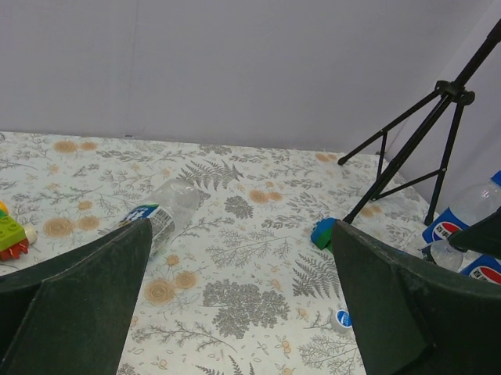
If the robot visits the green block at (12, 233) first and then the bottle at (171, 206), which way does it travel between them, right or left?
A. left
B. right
B.
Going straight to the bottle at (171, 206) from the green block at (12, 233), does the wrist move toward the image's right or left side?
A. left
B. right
B.
